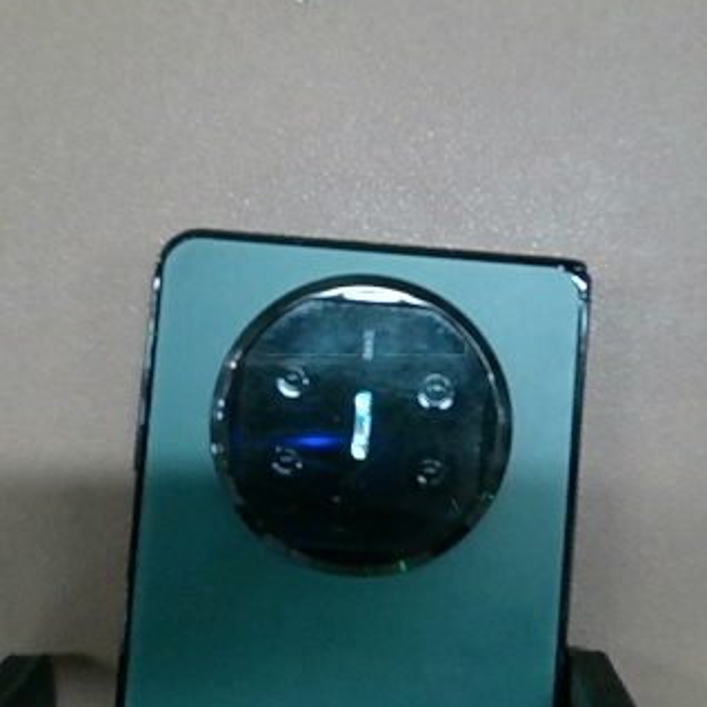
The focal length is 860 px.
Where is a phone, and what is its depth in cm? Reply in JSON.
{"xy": [359, 459], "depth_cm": 13.5}
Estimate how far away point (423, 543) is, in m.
0.135
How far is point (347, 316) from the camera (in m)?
0.136
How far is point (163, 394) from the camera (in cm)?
13.6
